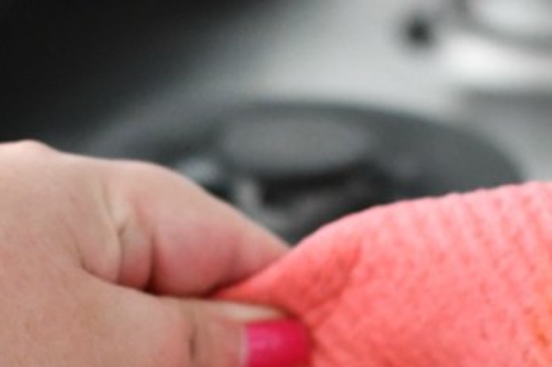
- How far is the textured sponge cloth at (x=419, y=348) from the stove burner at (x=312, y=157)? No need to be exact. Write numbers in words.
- twelve centimetres
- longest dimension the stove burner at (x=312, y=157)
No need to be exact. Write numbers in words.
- eleven centimetres
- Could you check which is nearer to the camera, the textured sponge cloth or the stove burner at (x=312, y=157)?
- the textured sponge cloth
